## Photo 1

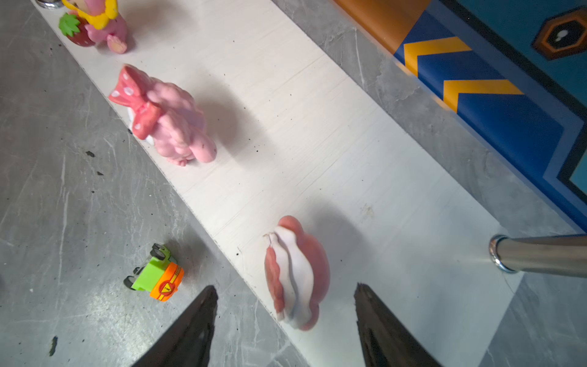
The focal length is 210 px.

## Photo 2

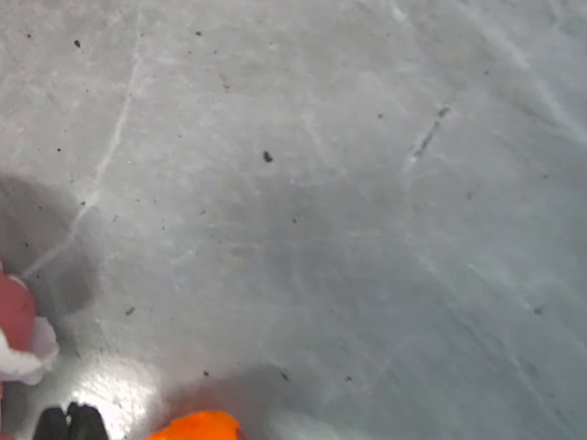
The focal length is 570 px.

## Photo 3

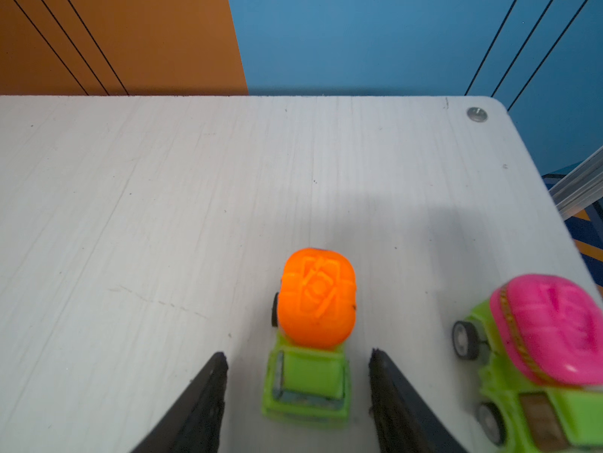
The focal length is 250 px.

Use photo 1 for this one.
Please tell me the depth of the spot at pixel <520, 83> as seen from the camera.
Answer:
about 261 millimeters
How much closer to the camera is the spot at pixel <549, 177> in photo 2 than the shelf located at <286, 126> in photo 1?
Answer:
37 millimeters
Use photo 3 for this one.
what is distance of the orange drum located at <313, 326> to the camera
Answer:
about 76 millimeters
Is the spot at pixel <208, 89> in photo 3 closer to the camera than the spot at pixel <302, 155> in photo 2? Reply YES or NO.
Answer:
NO
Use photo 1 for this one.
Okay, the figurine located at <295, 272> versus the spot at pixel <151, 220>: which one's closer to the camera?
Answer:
the figurine located at <295, 272>
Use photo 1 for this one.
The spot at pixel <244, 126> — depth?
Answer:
about 188 millimeters
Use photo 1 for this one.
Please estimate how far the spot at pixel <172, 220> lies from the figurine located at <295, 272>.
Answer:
about 171 millimeters
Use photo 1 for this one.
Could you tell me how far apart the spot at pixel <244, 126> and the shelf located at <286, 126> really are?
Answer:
about 39 millimeters
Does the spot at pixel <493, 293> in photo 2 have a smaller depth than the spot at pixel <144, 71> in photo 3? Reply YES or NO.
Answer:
YES
